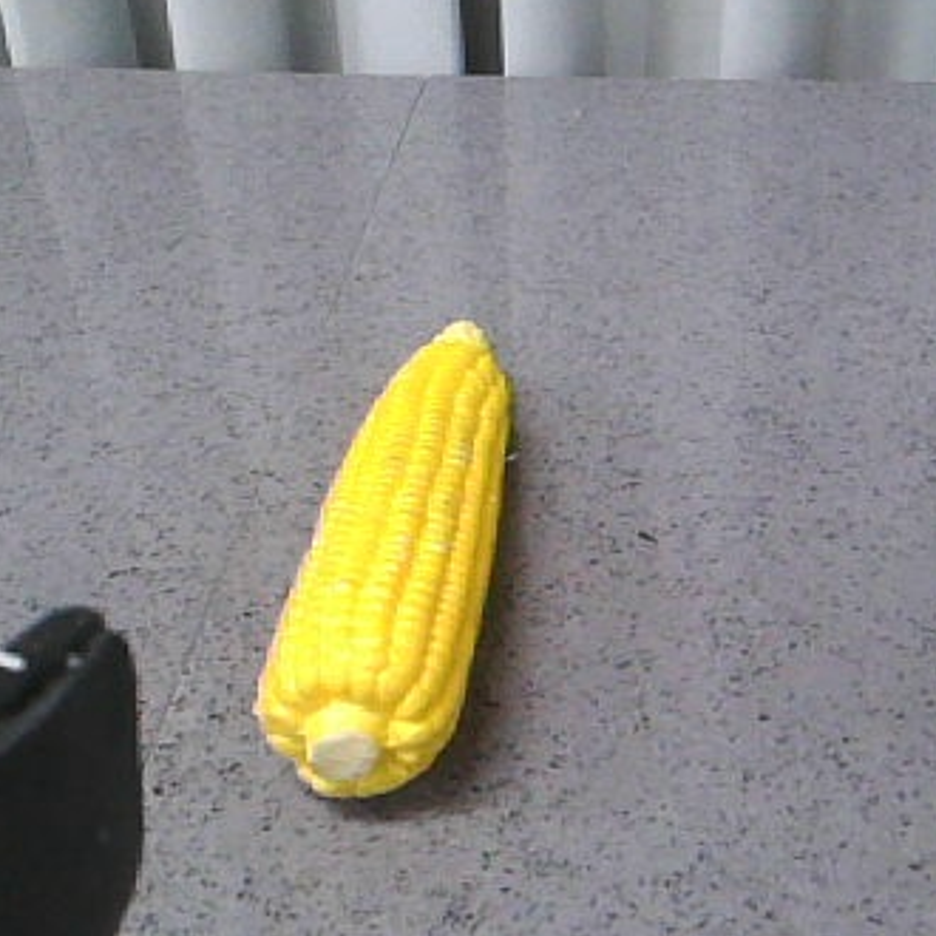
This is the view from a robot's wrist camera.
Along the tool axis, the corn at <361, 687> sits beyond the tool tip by 0.166 m.
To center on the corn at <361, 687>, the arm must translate left.
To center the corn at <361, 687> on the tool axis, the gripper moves 0.048 m left and 0.117 m down.
